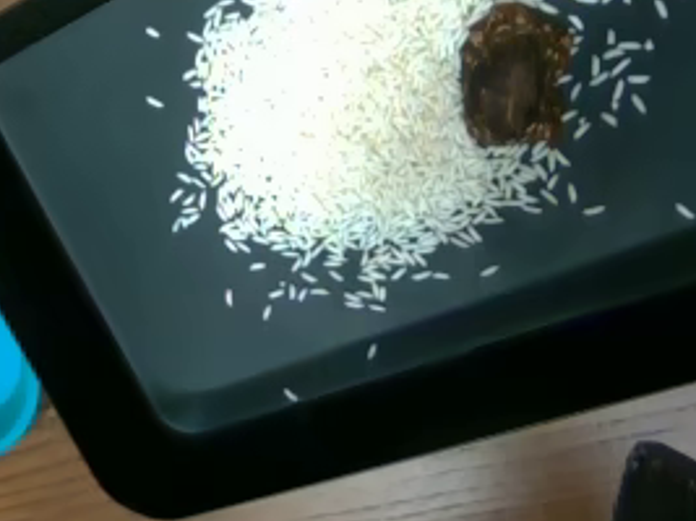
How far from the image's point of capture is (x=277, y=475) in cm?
31.4

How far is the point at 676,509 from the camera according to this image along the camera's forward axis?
9.2 centimetres

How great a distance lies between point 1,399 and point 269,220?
0.148 m

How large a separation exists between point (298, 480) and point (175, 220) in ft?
0.335

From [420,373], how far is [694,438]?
0.301 feet

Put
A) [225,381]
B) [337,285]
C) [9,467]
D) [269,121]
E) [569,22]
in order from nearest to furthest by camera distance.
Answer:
[569,22] < [269,121] < [337,285] < [225,381] < [9,467]

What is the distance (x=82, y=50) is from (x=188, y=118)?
0.150ft

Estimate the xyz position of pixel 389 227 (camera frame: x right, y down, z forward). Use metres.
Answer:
(0.013, -0.012, 0.297)

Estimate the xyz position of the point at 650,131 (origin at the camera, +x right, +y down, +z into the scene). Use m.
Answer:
(0.091, -0.040, 0.274)

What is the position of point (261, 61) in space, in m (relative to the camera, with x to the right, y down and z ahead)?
(-0.029, -0.067, 0.279)

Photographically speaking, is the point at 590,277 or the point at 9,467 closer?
the point at 590,277

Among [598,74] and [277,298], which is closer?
[598,74]

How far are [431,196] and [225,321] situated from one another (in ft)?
0.299

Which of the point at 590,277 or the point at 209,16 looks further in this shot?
the point at 590,277

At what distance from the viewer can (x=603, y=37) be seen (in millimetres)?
264

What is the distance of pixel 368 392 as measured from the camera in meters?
0.321

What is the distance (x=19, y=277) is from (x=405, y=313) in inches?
5.49

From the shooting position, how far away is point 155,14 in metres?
0.277

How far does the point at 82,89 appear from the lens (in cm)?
29.1

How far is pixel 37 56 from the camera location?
0.287 m

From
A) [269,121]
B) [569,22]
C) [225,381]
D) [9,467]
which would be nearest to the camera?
[569,22]

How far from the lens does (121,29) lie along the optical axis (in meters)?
0.281

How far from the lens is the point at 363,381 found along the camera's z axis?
1.057ft
